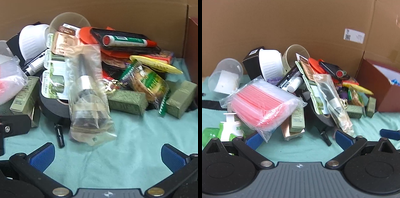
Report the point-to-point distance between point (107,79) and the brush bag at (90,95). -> 51 millimetres
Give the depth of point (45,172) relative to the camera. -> 162 millimetres
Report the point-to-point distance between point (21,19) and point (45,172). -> 394 millimetres
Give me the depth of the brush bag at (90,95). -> 197 millimetres
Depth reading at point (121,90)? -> 215 millimetres
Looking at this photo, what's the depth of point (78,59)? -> 233 millimetres
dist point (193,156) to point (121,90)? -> 145 millimetres
